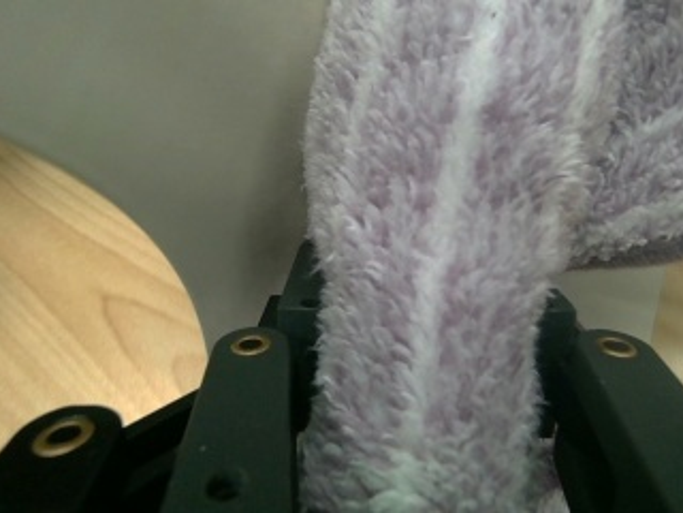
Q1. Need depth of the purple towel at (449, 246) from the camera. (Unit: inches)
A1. That's 3in.

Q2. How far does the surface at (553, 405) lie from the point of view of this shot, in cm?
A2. Roughly 7cm.

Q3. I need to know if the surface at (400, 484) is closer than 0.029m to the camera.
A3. No.

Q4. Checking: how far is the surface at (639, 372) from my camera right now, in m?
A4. 0.06m.

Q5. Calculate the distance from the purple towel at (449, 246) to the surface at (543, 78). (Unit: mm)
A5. Approximately 31mm.

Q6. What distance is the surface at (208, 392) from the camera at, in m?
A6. That's 0.06m.

